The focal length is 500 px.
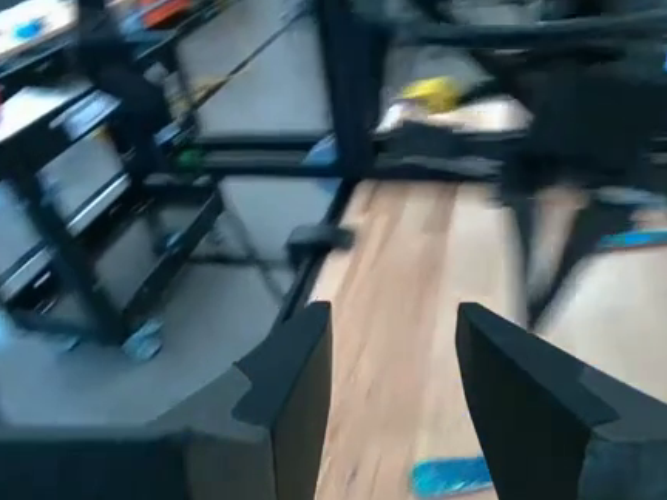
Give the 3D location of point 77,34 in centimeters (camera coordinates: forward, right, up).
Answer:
(50.2, -25.4, 21.5)

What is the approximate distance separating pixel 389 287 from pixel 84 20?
40.9 cm

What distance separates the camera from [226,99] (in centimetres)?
332.3

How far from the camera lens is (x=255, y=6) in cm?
503.7

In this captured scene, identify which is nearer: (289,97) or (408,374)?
(408,374)

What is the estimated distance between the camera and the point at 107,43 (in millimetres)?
511

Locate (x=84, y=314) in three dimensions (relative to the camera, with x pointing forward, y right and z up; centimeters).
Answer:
(148.6, -72.2, -18.5)

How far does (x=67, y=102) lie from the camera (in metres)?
1.29

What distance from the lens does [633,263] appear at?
0.37 m

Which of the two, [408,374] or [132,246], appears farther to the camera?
[132,246]

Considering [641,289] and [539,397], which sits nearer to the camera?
[539,397]

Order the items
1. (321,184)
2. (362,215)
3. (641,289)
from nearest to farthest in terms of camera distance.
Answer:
(641,289) → (362,215) → (321,184)

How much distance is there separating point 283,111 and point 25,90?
1633 millimetres

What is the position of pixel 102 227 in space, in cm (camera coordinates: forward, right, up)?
(201.1, -90.8, 9.0)

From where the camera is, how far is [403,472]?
271mm

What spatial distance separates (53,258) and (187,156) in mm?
944

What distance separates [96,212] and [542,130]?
6.794 feet

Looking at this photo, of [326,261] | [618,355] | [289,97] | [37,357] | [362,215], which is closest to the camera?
[618,355]

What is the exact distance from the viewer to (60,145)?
1271 millimetres

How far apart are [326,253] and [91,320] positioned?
1.29 metres

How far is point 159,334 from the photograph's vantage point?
1.70 metres

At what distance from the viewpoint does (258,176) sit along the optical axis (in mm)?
547

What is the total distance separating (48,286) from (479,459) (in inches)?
72.44
